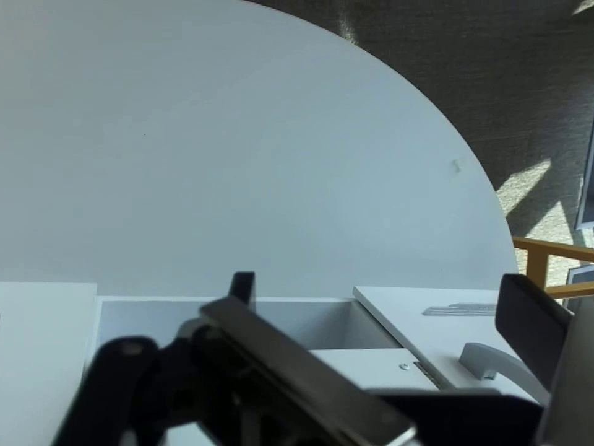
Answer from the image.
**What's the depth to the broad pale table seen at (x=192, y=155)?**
That's 45 centimeters.

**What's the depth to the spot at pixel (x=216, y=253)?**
That's 48 centimeters.

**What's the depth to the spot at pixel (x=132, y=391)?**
That's 9 centimeters.

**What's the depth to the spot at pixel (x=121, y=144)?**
That's 42 centimeters.

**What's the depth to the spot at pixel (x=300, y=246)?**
That's 51 centimeters.

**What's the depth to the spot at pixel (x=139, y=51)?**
That's 41 centimeters.

